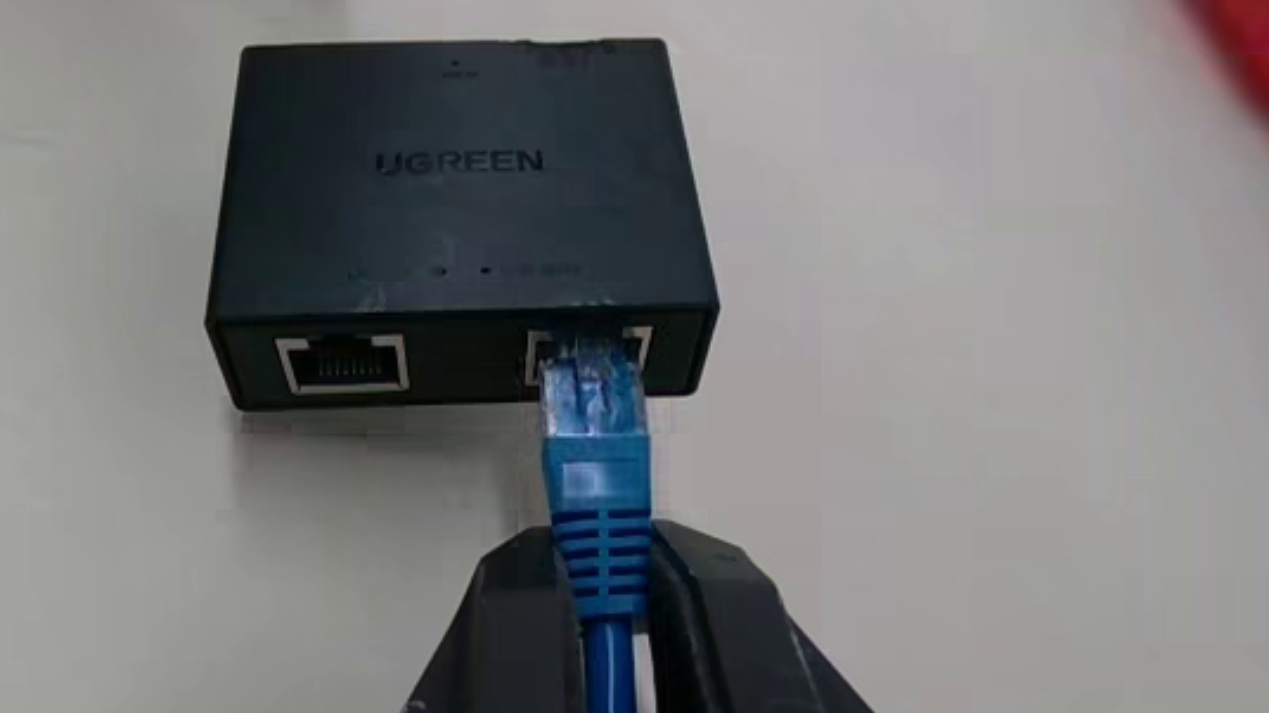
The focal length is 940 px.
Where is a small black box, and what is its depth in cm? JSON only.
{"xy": [448, 204], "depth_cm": 10.8}
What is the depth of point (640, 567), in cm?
9.3
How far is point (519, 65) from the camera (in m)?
0.12
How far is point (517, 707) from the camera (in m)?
0.07
